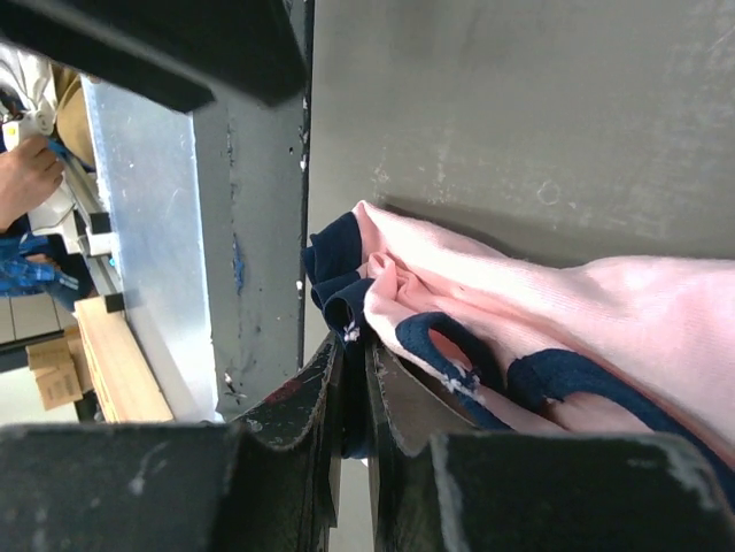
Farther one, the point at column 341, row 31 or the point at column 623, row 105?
The point at column 341, row 31

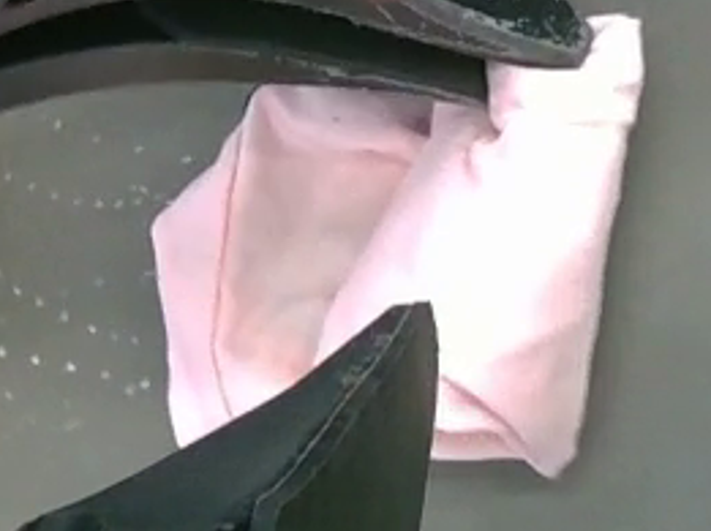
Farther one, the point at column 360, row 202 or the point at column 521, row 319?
The point at column 360, row 202

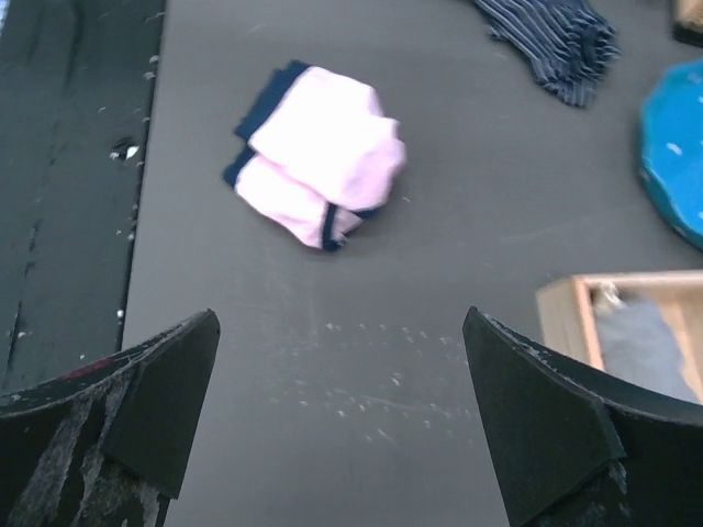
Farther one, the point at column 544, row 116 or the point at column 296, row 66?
The point at column 544, row 116

